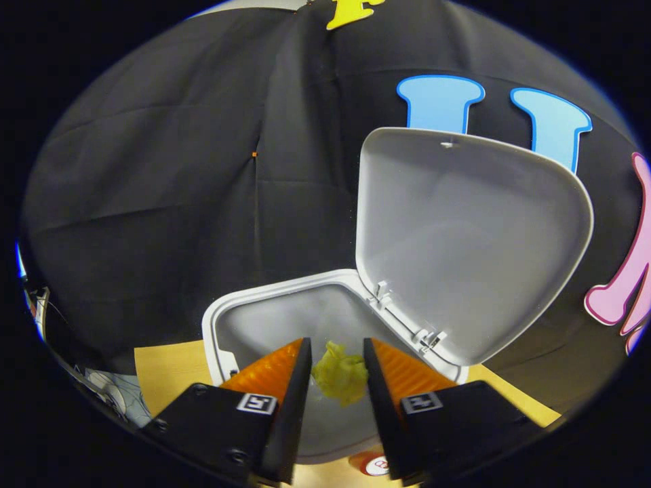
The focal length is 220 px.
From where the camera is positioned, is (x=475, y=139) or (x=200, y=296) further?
(x=200, y=296)

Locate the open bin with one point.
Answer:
[275,305]

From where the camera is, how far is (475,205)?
13.5 cm

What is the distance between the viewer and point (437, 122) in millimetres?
295

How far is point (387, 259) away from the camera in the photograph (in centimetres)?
26.3

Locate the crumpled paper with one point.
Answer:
(340, 371)

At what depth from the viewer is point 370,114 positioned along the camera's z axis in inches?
16.42

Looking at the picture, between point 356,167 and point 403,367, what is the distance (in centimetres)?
54.7

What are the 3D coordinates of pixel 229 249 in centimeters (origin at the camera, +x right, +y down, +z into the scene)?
(-35.4, 1.9, 74.3)

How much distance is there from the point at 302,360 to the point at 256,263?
2.444ft

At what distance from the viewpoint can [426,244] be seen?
0.657 ft

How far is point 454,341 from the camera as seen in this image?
175 millimetres

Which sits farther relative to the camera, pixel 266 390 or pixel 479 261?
pixel 479 261

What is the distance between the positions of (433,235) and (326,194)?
1.655 feet

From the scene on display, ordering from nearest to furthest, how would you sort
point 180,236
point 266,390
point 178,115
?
1. point 266,390
2. point 178,115
3. point 180,236

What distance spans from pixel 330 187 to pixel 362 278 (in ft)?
1.422

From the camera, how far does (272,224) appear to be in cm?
72.6

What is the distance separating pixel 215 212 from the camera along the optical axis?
0.660 meters

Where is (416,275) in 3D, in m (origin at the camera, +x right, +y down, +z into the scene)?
(0.101, 0.040, 0.224)
